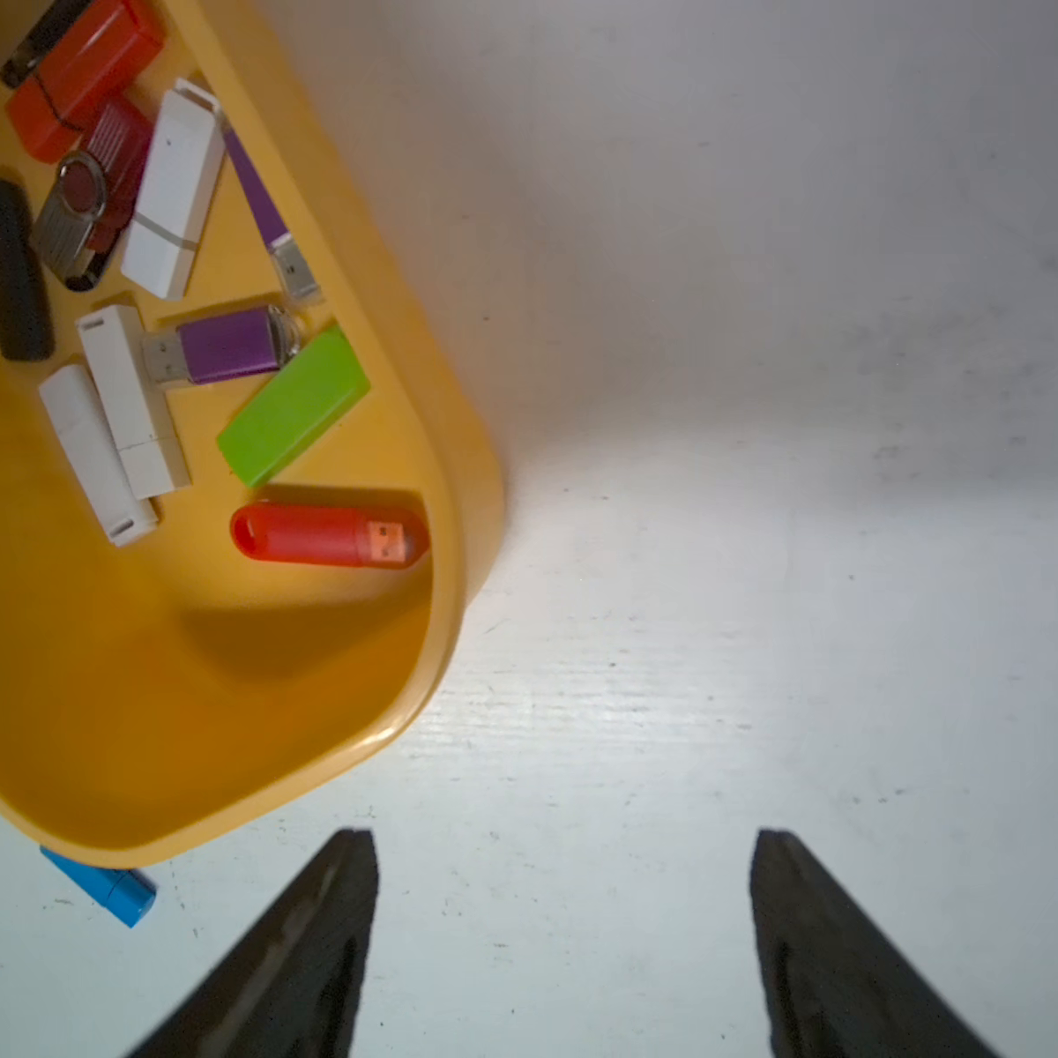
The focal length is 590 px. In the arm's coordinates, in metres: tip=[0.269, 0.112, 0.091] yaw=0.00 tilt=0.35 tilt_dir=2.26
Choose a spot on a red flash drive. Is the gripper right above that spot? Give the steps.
Red flash drive: pixel (108, 46)
Spot straight below the gripper: (612, 652)
Offset right in the picture: about -0.144 m
Offset up in the picture: about 0.158 m
Picture right, in the arm's axes = (cos(yaw), sin(yaw)) = (cos(0.00), sin(0.00)) = (1.000, 0.000)
Picture up, in the arm's axes = (-sin(yaw), cos(yaw)) = (0.000, 1.000)
Move = offset right * picture right + offset up * picture up = -0.144 * (1.000, 0.000) + 0.158 * (0.000, 1.000) = (-0.144, 0.158) m
New position = tip + move = (0.269, 0.112) + (-0.144, 0.158) = (0.125, 0.270) m
Distance to move = sqrt((-0.144)^2 + 0.158^2) = 0.214 m
Lined up (within 0.02 m)? 0.214 >= 0.02, so no
